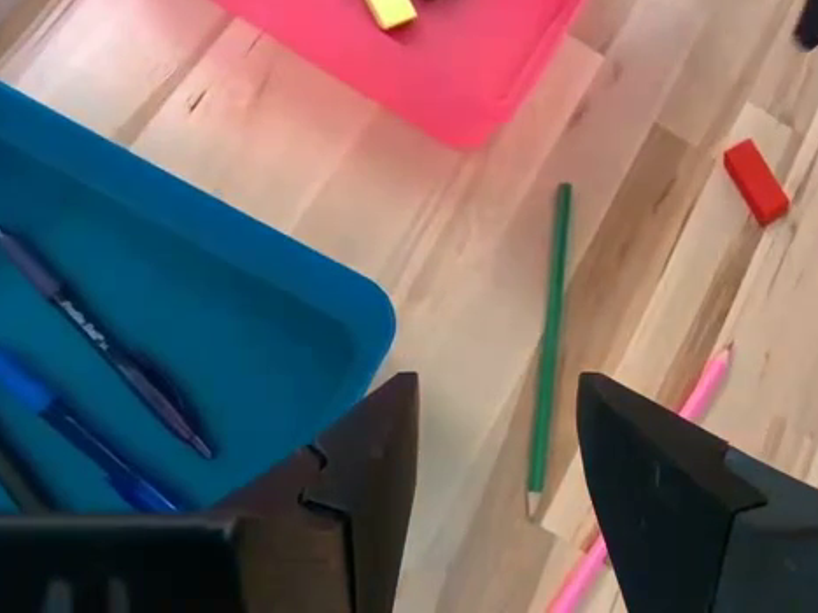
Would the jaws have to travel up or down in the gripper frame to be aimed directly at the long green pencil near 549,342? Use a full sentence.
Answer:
In the gripper's own frame, pointing straight at the long green pencil near 549,342 requires the gripper to move down.
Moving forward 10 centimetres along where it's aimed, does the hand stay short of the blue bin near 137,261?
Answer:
Yes
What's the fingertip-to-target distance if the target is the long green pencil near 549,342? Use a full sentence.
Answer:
Measured from the fingertips, the long green pencil near 549,342 is 18.9 centimetres away.
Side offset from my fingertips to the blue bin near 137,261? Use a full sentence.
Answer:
The sideways correction needed to align the end effector with the blue bin near 137,261 is 16.0 centimetres to the left.
